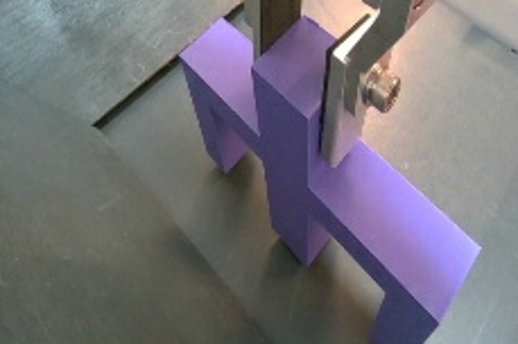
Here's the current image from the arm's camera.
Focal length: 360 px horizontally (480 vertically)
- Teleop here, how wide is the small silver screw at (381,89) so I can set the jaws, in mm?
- 12mm
